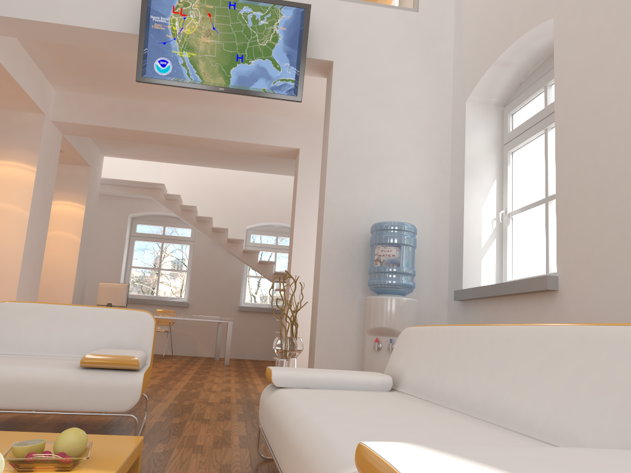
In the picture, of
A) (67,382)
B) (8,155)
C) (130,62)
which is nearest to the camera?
(67,382)

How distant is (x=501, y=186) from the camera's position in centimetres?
460

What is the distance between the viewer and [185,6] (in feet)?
14.8

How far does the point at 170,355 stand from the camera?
33.3 feet

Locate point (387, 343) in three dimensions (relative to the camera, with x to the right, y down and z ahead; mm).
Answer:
(544, 815, 4140)

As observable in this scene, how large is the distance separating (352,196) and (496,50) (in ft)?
5.26

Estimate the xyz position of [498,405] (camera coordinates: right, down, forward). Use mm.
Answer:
(529, 488, 1576)

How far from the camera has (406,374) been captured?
2.36 meters

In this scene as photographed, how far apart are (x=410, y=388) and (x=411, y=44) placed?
146 inches

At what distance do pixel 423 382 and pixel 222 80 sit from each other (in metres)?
3.32

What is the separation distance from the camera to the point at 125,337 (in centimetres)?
316

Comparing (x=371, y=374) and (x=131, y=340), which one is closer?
(x=371, y=374)

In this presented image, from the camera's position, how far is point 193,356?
34.2 feet

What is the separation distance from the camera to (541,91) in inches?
164

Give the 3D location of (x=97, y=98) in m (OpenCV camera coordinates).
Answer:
(-2.78, -1.76, 6.97)

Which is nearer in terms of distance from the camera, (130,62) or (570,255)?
(570,255)

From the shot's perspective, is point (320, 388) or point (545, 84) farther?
point (545, 84)

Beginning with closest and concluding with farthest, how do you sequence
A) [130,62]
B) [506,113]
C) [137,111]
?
[506,113] < [130,62] < [137,111]

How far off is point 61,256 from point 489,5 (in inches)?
280

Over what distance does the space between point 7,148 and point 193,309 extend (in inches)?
194

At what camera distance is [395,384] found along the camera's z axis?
2.44 meters

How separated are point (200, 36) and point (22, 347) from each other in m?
2.83

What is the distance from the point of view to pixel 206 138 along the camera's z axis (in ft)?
23.4
